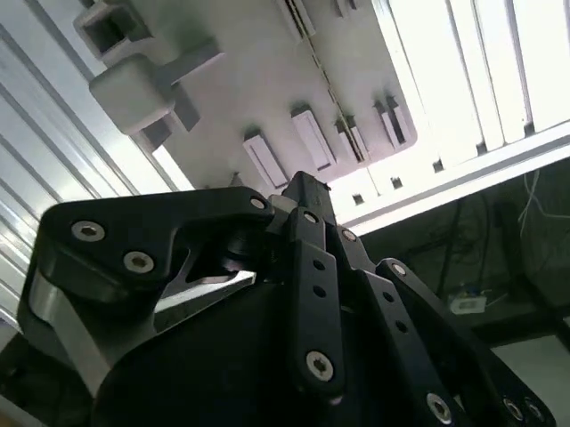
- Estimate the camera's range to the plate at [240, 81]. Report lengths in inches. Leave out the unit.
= 11.3
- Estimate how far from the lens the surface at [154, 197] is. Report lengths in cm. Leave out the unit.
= 9.4
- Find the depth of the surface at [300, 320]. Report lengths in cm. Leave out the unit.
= 7.3
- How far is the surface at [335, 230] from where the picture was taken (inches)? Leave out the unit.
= 5.1
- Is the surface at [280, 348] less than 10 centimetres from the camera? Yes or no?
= yes
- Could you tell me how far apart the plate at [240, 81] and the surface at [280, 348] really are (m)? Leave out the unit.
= 0.258
